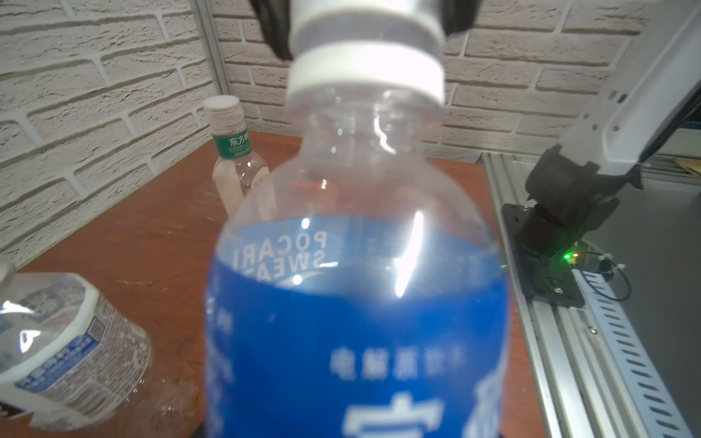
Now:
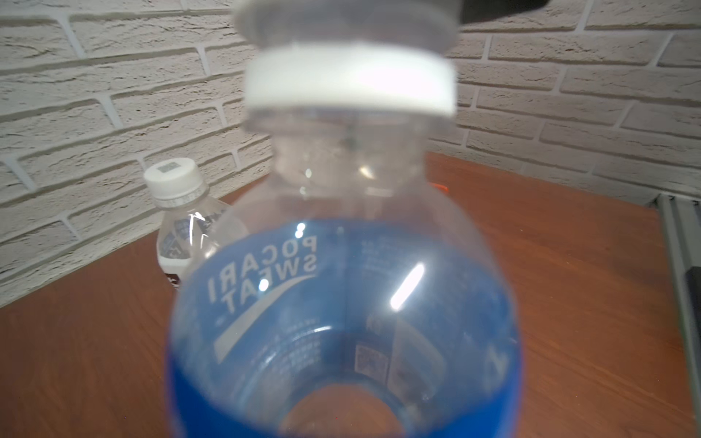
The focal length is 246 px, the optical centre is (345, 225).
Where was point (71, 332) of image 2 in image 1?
out of view
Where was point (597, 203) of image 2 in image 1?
[447, 167]
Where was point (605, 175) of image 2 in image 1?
[449, 143]
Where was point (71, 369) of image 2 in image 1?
out of view
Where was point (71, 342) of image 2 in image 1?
out of view
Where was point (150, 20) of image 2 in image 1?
out of view
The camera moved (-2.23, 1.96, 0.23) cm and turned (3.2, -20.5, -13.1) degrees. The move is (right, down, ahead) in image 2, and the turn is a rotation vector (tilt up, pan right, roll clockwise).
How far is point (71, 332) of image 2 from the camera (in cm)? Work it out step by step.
Same point in image 1: out of view, so can't triangulate
Estimated depth ≈ 32.5 cm
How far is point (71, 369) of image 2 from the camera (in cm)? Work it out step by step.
Same point in image 1: out of view, so can't triangulate
Estimated depth ≈ 28.8 cm
